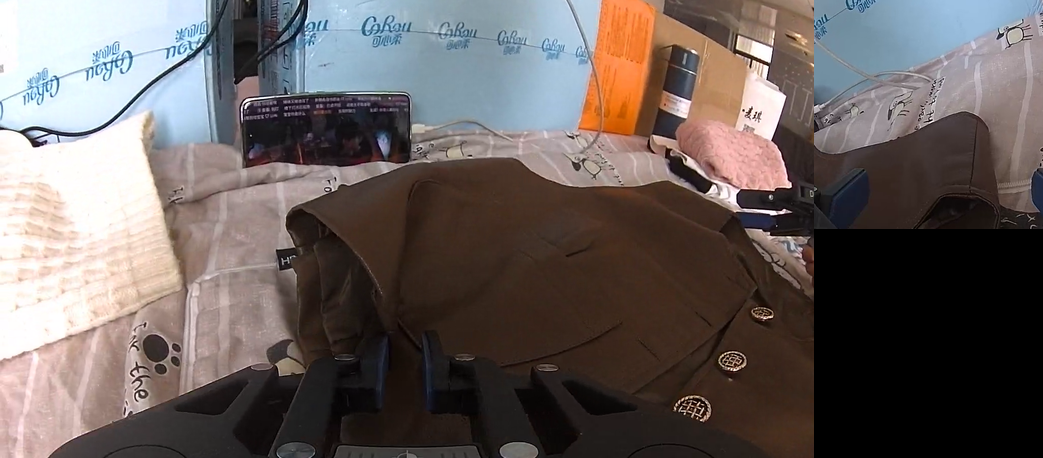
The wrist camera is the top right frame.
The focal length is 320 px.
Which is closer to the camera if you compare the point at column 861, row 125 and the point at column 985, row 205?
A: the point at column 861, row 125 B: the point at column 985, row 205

B

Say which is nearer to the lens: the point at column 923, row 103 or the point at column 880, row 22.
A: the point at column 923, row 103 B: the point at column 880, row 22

A

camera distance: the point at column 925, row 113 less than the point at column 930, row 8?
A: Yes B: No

A

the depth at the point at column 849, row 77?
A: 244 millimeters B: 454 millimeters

B

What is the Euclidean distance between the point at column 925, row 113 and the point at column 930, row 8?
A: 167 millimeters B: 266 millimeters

A

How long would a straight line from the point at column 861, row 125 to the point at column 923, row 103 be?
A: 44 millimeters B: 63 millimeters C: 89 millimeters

C

